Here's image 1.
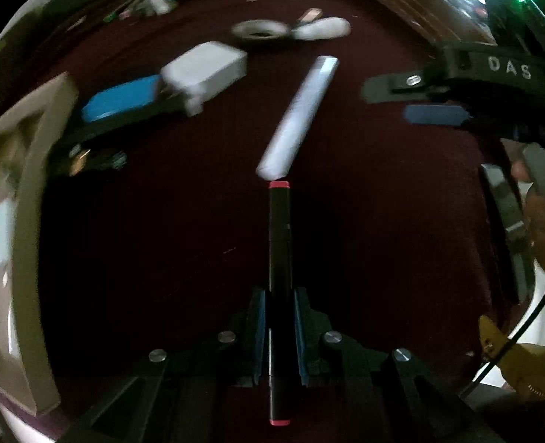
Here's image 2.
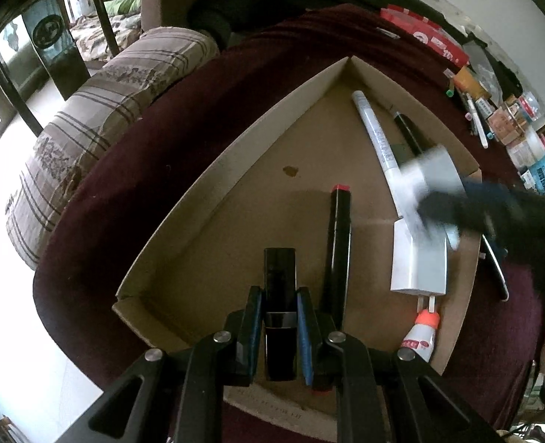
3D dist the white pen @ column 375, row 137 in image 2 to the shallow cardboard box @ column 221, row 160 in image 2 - 14.4 centimetres.
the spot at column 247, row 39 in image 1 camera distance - 16.8 centimetres.
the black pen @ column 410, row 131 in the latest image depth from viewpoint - 20.2 centimetres.
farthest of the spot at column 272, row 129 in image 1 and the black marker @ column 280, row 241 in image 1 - The spot at column 272, row 129 in image 1.
